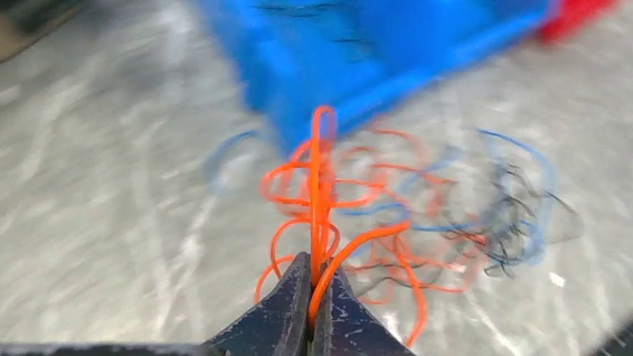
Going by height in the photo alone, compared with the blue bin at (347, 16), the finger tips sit lower.
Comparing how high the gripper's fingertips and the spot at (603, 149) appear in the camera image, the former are lower.
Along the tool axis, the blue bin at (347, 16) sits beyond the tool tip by 350 millimeters.
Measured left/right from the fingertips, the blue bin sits 8 millimeters right.
